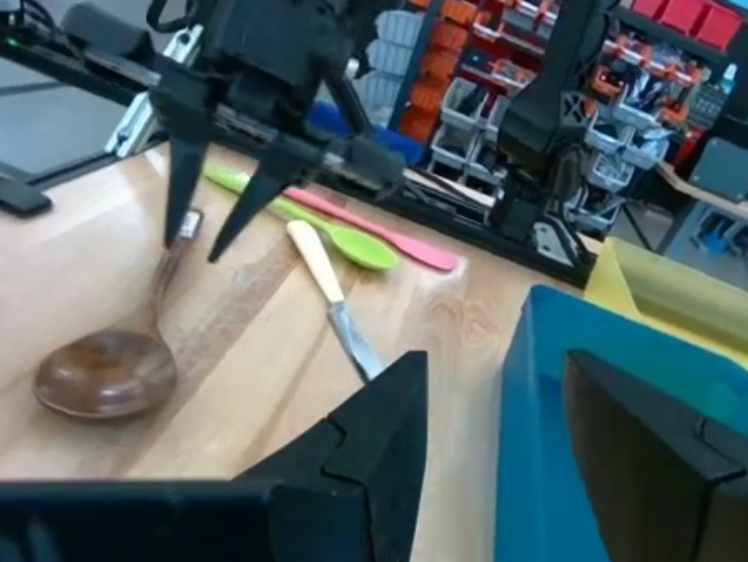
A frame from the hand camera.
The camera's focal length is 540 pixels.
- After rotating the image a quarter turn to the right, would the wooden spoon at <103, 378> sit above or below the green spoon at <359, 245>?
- above
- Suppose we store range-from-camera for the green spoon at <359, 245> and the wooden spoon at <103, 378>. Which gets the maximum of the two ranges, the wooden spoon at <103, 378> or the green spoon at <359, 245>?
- the green spoon
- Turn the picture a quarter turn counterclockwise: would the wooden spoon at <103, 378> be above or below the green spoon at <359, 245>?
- below
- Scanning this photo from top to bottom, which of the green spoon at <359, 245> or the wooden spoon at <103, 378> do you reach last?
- the wooden spoon
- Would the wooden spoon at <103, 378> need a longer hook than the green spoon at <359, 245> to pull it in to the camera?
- no
